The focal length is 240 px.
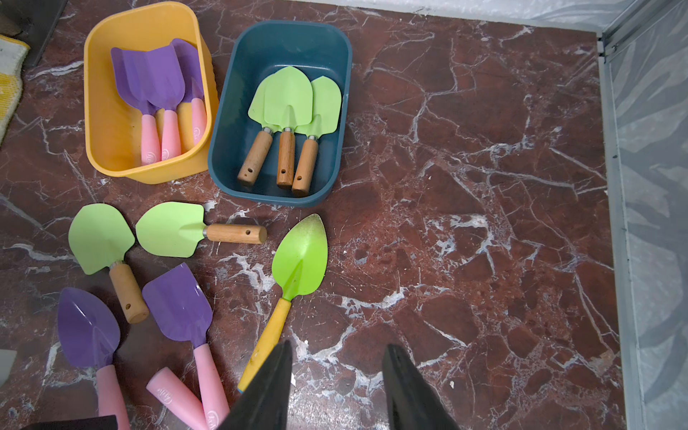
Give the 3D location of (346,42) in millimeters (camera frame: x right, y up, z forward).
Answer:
(14, 223, 332)

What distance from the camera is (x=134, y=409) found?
30.3 cm

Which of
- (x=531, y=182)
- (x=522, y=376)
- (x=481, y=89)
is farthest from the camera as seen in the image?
(x=481, y=89)

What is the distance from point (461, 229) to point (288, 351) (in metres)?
0.315

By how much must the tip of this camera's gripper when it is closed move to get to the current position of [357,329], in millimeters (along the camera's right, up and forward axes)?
(27, -86, 218)

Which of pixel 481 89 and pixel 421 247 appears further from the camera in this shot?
pixel 481 89

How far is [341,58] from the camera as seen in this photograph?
36.2 cm

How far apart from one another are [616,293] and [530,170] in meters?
0.180

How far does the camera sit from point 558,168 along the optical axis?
35.3 centimetres

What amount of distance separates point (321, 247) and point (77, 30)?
0.586m

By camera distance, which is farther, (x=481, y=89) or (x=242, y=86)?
(x=481, y=89)

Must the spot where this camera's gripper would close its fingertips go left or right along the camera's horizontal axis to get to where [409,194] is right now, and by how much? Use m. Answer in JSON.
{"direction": "right", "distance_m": 0.105}

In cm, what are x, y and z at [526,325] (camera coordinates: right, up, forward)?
(24.5, -13.1, 30.9)

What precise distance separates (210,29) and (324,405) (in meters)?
0.582

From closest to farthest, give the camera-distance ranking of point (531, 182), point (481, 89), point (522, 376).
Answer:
1. point (522, 376)
2. point (531, 182)
3. point (481, 89)

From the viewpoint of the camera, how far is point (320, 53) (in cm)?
37.6

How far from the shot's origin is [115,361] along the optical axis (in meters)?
0.316

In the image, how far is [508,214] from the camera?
1.119 feet

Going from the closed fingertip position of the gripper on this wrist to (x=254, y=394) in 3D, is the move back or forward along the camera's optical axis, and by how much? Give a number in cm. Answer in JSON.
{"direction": "back", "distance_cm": 2.8}

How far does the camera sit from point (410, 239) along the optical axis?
337mm

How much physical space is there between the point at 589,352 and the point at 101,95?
73.0 centimetres

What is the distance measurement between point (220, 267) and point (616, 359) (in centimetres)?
51.9

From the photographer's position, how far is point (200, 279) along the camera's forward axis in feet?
1.099

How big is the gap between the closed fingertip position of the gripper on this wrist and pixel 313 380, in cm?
25.2

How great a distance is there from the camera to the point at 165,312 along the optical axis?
0.312 meters

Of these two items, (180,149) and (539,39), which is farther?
(539,39)

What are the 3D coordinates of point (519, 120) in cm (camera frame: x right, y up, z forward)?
(28.1, 13.7, 37.0)
